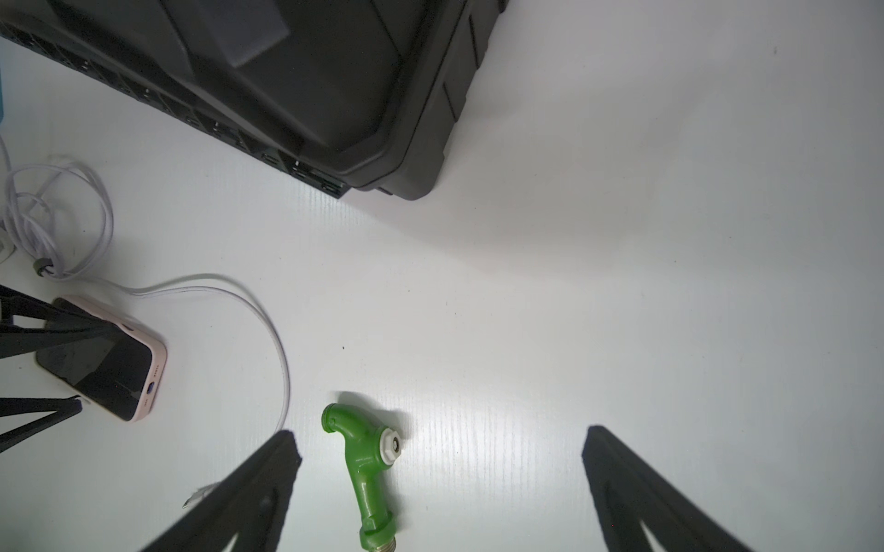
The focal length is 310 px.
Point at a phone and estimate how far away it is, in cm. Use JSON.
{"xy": [112, 366], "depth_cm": 30.6}
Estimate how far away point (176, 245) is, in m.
0.307
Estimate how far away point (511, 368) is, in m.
0.231
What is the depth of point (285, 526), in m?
0.266
